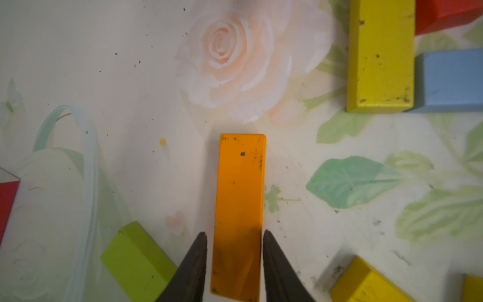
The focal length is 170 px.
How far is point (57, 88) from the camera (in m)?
0.167
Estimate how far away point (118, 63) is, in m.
0.154
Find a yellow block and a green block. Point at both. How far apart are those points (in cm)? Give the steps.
Yellow block: at (237, 242), depth ~ 9.8 cm
Green block: at (136, 261), depth ~ 12.4 cm
Difference across the image ~ 7.8 cm
Depth difference = 12.4 - 9.8 = 2.6 cm
Total distance = sqrt(difference across the image**2 + depth difference**2) = sqrt(7.8**2 + 2.6**2) = 8.2 cm
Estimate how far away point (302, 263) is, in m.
0.114
